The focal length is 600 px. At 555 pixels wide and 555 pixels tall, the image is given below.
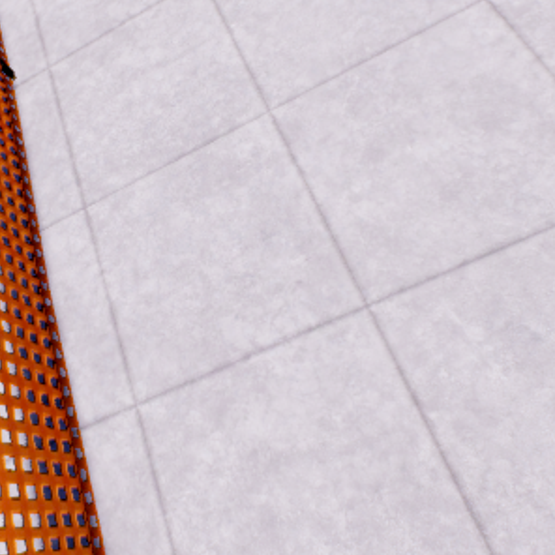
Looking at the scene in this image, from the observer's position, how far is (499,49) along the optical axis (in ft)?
10.4

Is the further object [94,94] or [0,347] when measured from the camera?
[94,94]

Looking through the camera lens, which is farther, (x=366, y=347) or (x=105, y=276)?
(x=105, y=276)

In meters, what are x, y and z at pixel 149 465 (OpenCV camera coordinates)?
(-0.64, 0.90, 2.96)

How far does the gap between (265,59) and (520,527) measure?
2594mm

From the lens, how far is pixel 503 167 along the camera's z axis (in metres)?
2.98

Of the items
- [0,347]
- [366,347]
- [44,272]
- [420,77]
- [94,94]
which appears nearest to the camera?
[0,347]

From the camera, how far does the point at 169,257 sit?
10.7 feet

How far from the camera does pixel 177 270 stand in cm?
323

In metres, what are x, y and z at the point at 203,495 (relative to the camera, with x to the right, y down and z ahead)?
(-0.36, 0.99, 2.87)

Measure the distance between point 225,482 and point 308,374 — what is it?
0.62m

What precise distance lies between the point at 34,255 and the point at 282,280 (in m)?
1.48

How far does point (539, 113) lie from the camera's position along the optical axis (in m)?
3.01

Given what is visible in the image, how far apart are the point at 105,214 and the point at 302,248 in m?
1.22

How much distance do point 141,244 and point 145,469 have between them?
118cm

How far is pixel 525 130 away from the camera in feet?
9.86

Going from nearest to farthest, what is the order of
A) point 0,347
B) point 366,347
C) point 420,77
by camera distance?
point 0,347, point 366,347, point 420,77

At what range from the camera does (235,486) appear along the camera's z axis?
2846 mm

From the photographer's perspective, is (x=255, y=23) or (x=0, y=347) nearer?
(x=0, y=347)

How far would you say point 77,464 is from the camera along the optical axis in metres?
2.97

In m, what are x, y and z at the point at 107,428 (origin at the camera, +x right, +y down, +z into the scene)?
(-0.88, 0.76, 3.07)

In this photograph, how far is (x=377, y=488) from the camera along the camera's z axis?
272 cm

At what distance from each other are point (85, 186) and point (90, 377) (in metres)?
1.18
